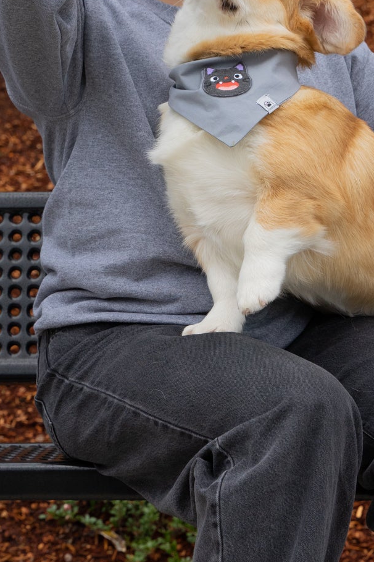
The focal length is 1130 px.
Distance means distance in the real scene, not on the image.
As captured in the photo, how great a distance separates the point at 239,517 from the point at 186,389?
0.25m

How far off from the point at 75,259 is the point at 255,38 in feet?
1.84

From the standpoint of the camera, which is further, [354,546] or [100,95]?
[354,546]

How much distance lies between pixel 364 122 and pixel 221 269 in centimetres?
46

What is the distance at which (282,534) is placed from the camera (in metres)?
1.61

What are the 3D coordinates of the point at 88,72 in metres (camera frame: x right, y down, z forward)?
(-0.19, -0.40, 2.19)

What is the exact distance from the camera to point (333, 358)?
6.63 feet

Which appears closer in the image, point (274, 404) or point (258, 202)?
point (274, 404)

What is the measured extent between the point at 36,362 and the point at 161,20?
31.2 inches

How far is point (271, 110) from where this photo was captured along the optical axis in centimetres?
207

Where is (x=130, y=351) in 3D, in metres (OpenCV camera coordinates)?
(-0.10, 0.12, 1.92)

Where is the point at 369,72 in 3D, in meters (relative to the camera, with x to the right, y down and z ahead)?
(0.40, -0.46, 2.47)

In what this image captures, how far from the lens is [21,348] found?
8.68 feet

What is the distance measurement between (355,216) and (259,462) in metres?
0.63

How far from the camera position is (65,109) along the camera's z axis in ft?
7.17

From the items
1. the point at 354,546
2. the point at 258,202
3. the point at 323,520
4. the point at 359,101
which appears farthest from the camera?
the point at 354,546

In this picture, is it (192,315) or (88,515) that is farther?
(88,515)

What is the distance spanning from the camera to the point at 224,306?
2.08 m

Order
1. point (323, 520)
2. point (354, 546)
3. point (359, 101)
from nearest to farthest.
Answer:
point (323, 520) < point (359, 101) < point (354, 546)

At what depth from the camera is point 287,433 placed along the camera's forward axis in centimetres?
164

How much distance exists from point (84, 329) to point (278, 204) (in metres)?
0.42

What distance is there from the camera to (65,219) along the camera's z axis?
6.98ft

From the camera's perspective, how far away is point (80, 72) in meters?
2.18
